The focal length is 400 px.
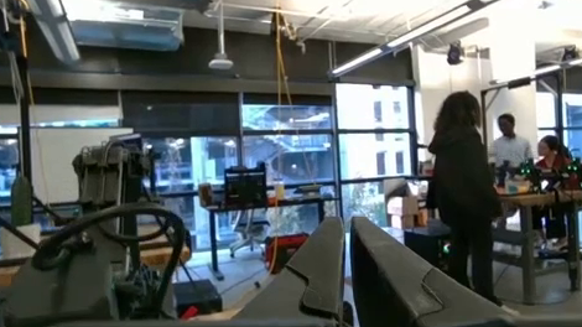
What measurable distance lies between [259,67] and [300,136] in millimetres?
1000

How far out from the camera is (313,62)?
5.330 meters

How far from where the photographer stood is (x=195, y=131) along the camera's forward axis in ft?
16.026

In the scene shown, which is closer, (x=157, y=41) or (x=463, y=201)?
(x=463, y=201)

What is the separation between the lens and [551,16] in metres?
4.456

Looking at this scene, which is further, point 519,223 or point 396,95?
point 396,95

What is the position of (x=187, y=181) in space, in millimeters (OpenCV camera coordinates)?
(-1189, 209, 4805)

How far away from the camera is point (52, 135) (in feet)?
14.781

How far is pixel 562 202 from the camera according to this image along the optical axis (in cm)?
327.8

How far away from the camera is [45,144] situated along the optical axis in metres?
4.478

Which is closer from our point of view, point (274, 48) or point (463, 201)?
point (463, 201)

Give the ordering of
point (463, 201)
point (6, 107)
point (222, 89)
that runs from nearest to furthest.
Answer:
point (463, 201) < point (6, 107) < point (222, 89)

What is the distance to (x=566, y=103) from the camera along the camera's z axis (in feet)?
16.197

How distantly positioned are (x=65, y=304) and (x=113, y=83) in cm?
485.4

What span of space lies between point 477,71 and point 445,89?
49.0cm

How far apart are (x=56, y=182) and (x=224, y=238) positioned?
6.161 feet

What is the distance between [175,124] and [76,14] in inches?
57.57

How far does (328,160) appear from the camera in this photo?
17.298ft

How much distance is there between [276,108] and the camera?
16.938 feet

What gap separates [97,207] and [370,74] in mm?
5356

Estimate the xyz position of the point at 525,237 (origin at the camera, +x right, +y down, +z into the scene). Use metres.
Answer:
(1.931, 0.605, 3.217)

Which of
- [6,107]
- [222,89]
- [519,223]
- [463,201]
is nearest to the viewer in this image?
[463,201]

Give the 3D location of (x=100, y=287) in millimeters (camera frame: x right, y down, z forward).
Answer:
(-126, 83, 275)
